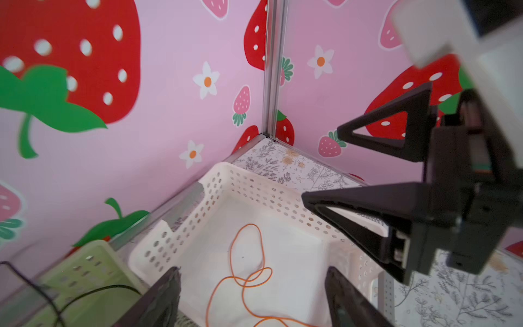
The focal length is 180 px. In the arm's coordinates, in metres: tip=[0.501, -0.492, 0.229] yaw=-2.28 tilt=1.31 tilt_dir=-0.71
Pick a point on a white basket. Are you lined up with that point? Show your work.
White basket: at (304, 245)
Going straight down, the gripper lands: below the image
Offset right in the image ~ 0.092 m
Offset up in the image ~ 0.123 m
Image right, in the arm's axes = (cos(yaw), sin(yaw)) = (cos(-2.28), sin(-2.28)) = (-0.651, -0.759)
Image up, in the arm's axes = (-sin(yaw), cos(yaw)) = (0.759, -0.651)
Move = offset right * image right + offset up * image up = 0.092 * (-0.651, -0.759) + 0.123 * (0.759, -0.651) = (0.033, -0.150) m
Target = tip + move = (0.501, -0.492) + (0.033, -0.150) = (0.534, -0.642) m
Length of the move = sqrt(0.033**2 + (-0.150)**2) = 0.154 m
Lined up (within 0.02 m)? 0.154 >= 0.02, so no
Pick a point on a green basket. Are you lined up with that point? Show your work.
Green basket: at (93, 269)
Going straight down, the gripper lands: below the image
Offset right in the image ~ -0.217 m
Offset up in the image ~ 0.070 m
Image right, in the arm's axes = (cos(yaw), sin(yaw)) = (cos(-2.28), sin(-2.28)) = (-0.651, -0.759)
Image up, in the arm's axes = (-sin(yaw), cos(yaw)) = (0.759, -0.651)
Move = offset right * image right + offset up * image up = -0.217 * (-0.651, -0.759) + 0.070 * (0.759, -0.651) = (0.194, 0.119) m
Target = tip + move = (0.501, -0.492) + (0.194, 0.119) = (0.695, -0.373) m
Length of the move = sqrt(0.194**2 + 0.119**2) = 0.228 m
Lined up (within 0.02 m)? 0.228 >= 0.02, so no
